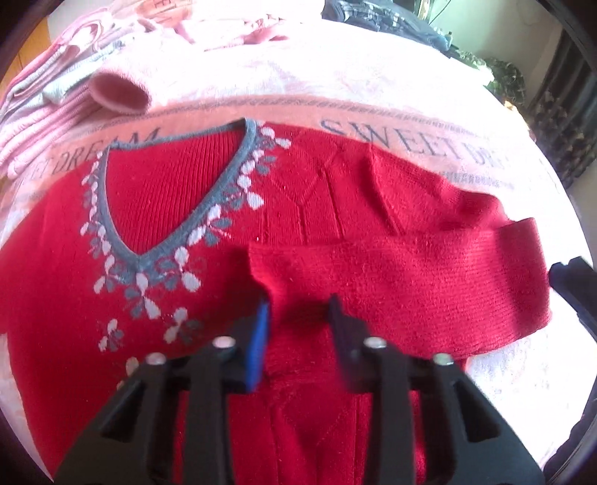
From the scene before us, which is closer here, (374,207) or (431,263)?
(431,263)

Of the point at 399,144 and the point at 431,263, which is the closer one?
the point at 431,263

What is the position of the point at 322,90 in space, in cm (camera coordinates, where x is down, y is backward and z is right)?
(-20.2, -24.8, 2.9)

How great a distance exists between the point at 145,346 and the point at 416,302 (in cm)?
17.2

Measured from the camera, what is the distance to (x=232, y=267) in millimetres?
134

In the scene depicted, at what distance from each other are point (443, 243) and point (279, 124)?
0.563 feet

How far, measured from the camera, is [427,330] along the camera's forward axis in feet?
0.400

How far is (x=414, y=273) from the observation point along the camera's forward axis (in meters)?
0.137

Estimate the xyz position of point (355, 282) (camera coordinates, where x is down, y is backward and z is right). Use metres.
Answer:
(0.022, -0.134, 0.033)

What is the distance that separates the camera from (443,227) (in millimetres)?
160

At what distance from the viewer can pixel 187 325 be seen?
116 mm

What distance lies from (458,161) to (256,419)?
0.318 metres

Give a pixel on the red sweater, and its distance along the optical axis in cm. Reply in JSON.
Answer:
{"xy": [194, 209], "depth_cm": 14.7}

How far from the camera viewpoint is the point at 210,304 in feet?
0.405

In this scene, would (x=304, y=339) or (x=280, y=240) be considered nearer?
(x=304, y=339)

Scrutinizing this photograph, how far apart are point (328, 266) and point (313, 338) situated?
4.4 centimetres

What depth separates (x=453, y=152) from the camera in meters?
0.226

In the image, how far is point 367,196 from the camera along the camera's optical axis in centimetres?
16.5
